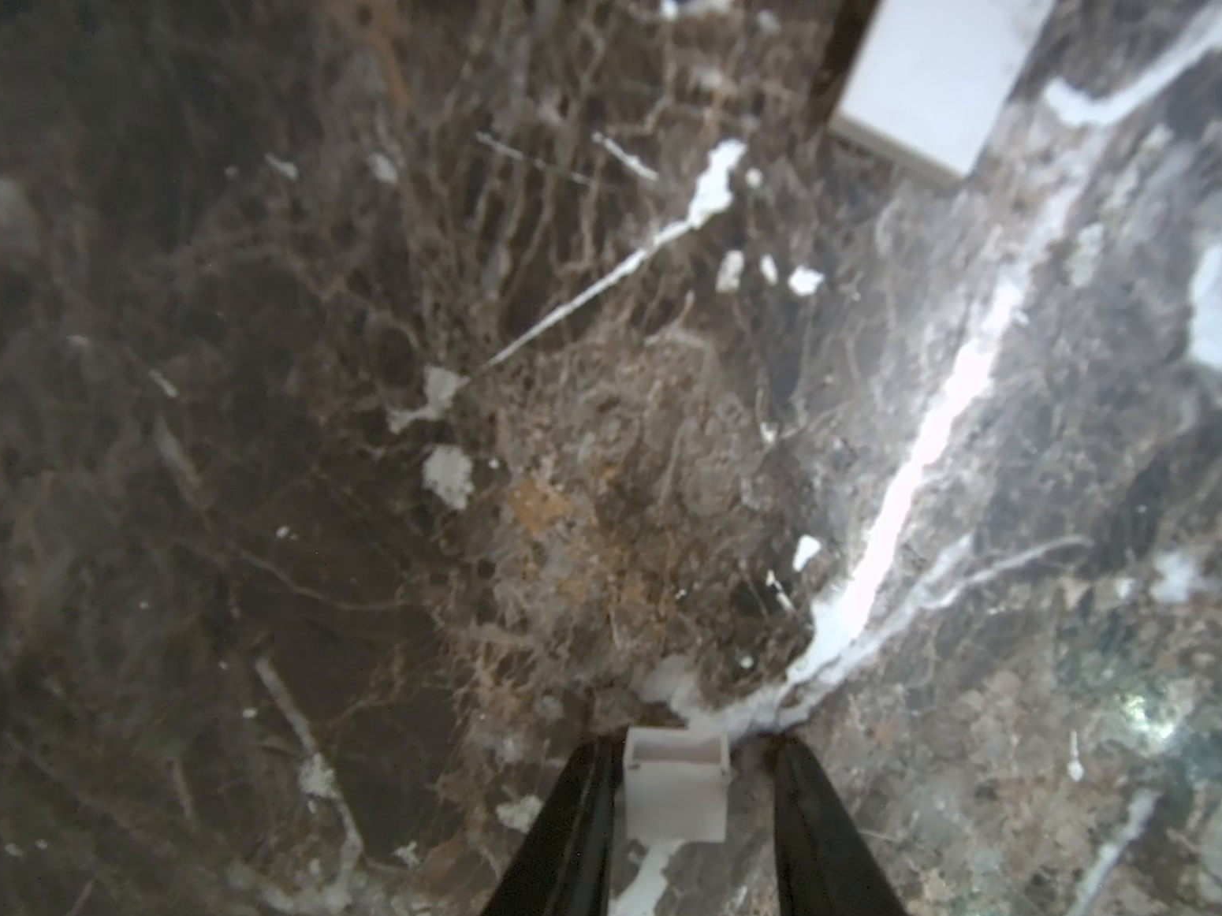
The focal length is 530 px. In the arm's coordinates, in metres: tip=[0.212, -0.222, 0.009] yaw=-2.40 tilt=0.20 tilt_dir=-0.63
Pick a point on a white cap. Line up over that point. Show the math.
White cap: at (676, 787)
Going straight down, the gripper lands at: (690, 773)
Gap right in the image ≈ -0.003 m
Gap up in the image ≈ -0.003 m
Image right, in the arm's axes = (cos(yaw), sin(yaw)) = (cos(-2.40), sin(-2.40)) = (-0.737, -0.675)
Image up, in the arm's axes = (-sin(yaw), cos(yaw)) = (0.675, -0.737)
Move = gap right · image right + gap up · image up = -0.003 · (-0.737, -0.675) + (-0.003) · (0.675, -0.737) = (0.000, 0.004) m
Goal = tip + move = (0.212, -0.222) + (0.000, 0.004) = (0.212, -0.218) m
Length of the move = √(0.000² + 0.004²) = 0.004 m
Already lined up (within 0.02 m)? 0.004 < 0.02, so yes
